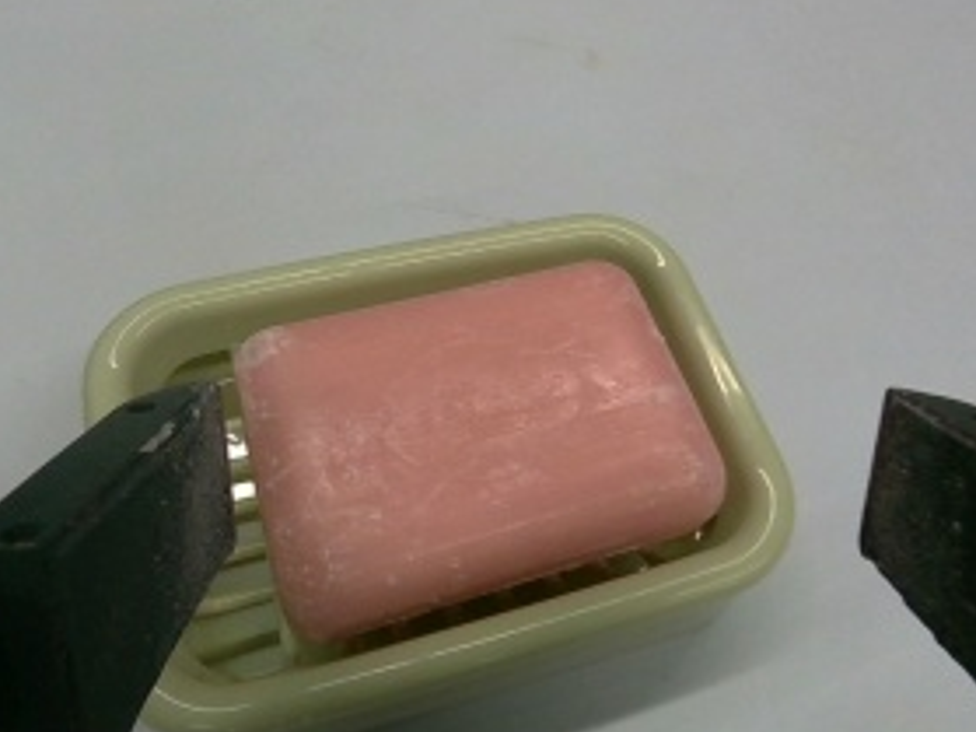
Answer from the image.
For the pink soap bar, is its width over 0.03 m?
Yes
